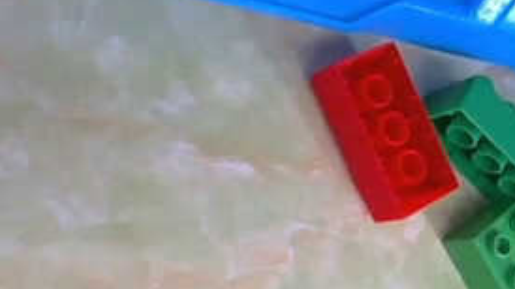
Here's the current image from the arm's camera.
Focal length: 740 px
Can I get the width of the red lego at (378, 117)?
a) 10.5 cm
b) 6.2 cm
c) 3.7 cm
c) 3.7 cm

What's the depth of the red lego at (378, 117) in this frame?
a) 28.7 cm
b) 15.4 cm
a) 28.7 cm

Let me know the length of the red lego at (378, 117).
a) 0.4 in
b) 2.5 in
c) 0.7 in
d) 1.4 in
b) 2.5 in

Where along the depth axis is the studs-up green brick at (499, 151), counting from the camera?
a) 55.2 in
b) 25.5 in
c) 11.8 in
c) 11.8 in

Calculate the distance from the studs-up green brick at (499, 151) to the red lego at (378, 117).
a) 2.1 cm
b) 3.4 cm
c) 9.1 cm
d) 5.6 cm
d) 5.6 cm

